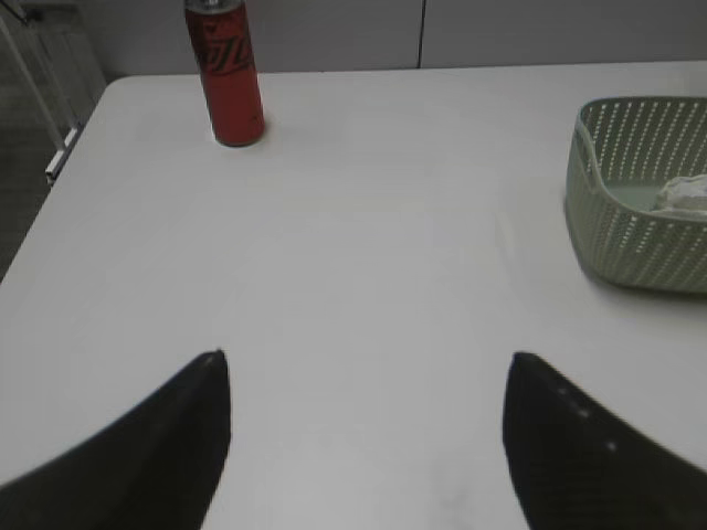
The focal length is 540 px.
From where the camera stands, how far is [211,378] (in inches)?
4.15

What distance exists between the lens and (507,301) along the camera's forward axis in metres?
0.420

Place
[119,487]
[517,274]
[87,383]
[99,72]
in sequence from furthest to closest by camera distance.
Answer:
1. [99,72]
2. [517,274]
3. [87,383]
4. [119,487]

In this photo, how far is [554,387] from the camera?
9.9 cm

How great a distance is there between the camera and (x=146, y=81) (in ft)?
2.092

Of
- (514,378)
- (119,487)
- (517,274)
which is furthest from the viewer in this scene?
(517,274)

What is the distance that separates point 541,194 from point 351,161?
0.607 ft

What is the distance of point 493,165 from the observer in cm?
54.3

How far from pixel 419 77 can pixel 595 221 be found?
33.2 cm

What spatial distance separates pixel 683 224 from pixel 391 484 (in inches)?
10.34

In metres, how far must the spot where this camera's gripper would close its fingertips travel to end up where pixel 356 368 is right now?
0.264

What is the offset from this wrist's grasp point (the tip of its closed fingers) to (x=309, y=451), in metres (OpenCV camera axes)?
(-0.030, 0.092, 0.220)

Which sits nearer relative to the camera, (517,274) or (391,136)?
(517,274)

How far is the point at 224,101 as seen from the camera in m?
0.531

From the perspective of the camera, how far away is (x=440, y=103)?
0.622m

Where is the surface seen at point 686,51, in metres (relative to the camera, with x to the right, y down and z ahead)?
(0.428, -0.251, 0.704)

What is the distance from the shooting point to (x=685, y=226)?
1.243 ft

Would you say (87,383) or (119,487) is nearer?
(119,487)

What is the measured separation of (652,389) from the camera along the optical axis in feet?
1.231

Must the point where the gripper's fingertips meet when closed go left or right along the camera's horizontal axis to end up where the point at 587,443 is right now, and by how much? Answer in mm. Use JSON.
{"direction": "right", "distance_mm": 32}

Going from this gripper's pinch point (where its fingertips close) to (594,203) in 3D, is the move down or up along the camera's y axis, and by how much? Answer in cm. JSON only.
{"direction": "up", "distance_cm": 6.7}

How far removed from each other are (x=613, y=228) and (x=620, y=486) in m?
0.363

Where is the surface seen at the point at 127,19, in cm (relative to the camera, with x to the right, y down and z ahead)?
(-25.2, -25.4, 61.2)

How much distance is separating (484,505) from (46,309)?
337 millimetres

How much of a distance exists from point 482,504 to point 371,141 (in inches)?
14.36

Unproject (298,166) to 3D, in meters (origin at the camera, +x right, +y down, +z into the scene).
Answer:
(-0.054, -0.080, 0.539)
